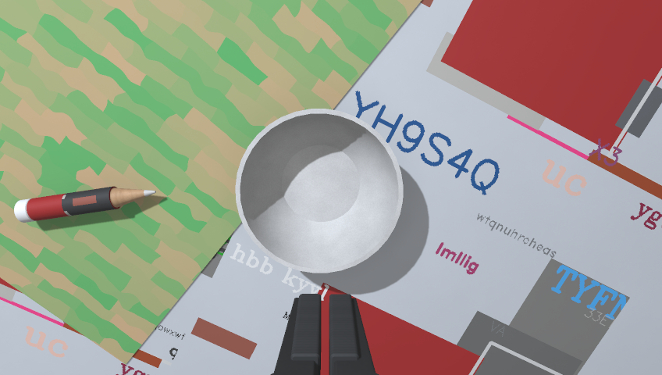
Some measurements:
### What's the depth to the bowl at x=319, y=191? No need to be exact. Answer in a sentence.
That's 30 centimeters.

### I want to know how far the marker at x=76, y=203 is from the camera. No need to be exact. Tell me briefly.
Close to 29 centimeters.

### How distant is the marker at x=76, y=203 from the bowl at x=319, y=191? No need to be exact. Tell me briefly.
17 centimeters or so.

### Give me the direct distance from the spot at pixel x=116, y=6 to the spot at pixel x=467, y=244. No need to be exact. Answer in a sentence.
The distance is about 30 centimeters.

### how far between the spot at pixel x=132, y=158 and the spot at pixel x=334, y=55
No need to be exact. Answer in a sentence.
It's about 16 centimeters.

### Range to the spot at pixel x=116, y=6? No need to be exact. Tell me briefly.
28 centimeters, roughly.

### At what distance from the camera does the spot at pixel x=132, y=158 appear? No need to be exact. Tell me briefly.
Roughly 30 centimeters.

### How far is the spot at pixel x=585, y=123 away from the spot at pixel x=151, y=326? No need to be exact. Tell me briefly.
approx 36 centimeters

